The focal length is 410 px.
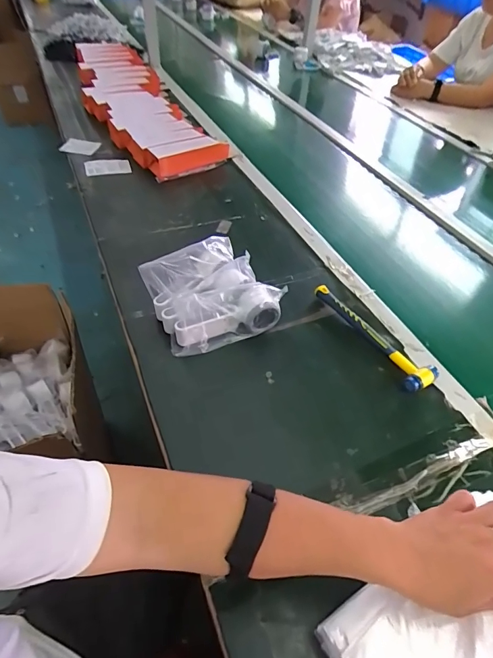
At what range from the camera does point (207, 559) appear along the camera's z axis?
32.4 centimetres

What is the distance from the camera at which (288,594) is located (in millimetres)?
427

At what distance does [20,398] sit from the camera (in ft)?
2.79

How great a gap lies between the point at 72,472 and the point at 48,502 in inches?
1.03

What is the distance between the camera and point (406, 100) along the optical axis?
1551mm

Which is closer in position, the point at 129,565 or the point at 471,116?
the point at 129,565

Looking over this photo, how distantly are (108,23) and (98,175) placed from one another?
1418 mm

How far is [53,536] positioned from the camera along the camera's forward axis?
11.04 inches

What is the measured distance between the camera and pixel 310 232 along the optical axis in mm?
891

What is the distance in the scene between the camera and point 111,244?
82.1 cm

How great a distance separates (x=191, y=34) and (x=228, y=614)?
2623 mm

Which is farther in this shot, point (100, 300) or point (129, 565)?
point (100, 300)

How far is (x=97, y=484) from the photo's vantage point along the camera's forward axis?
30.2 cm

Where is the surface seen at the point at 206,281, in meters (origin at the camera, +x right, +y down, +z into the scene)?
(-0.066, -0.080, 0.682)

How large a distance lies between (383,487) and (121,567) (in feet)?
1.08

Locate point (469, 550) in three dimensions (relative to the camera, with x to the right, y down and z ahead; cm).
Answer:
(19.0, 18.9, 34.7)

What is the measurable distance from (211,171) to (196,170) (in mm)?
42

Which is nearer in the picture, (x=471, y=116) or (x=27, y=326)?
(x=27, y=326)

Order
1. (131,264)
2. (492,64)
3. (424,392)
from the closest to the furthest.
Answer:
1. (424,392)
2. (131,264)
3. (492,64)

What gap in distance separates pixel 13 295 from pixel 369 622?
95.5cm

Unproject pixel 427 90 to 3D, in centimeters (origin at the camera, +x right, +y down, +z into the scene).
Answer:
(66.6, -87.8, 150.1)

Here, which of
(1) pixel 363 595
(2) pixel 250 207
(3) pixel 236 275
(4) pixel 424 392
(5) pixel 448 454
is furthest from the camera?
(2) pixel 250 207

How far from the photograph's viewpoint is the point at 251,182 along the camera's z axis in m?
1.05
